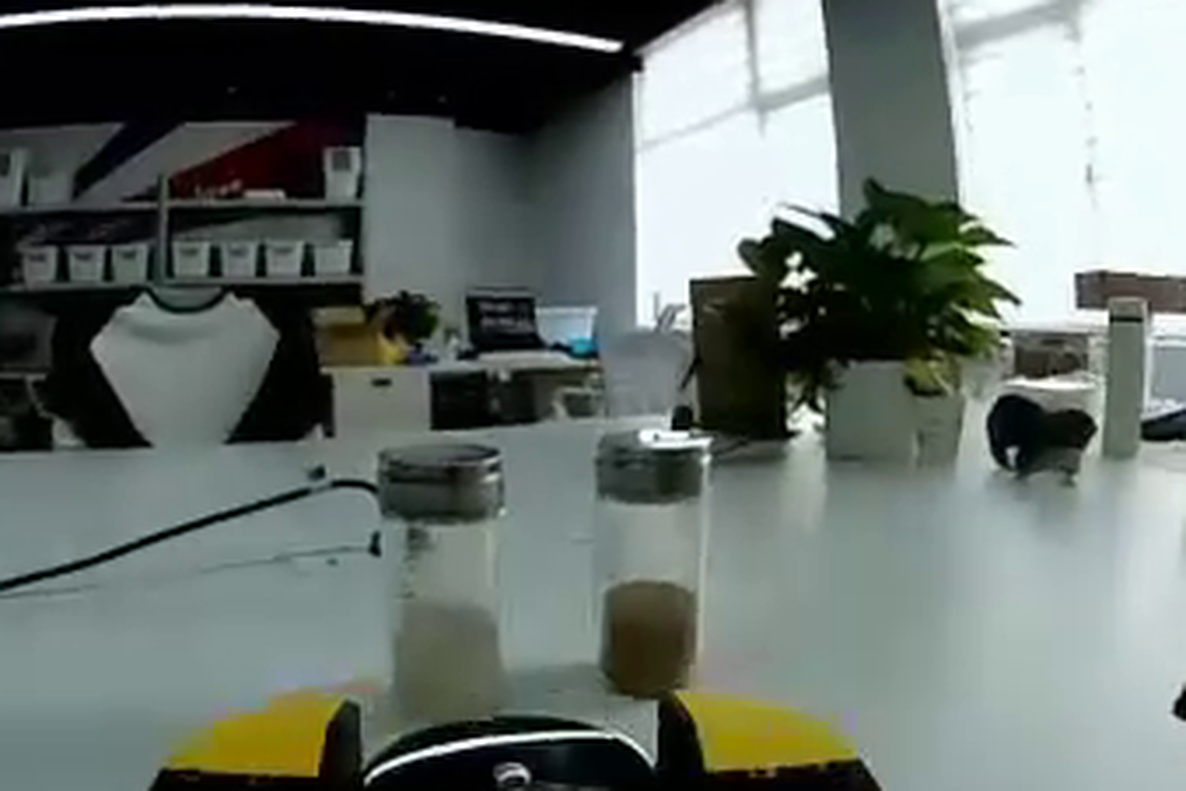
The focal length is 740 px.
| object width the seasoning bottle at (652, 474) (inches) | 1.9 |
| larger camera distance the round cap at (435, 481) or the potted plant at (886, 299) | potted plant |
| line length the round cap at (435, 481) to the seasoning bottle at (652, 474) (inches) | 3.7 |
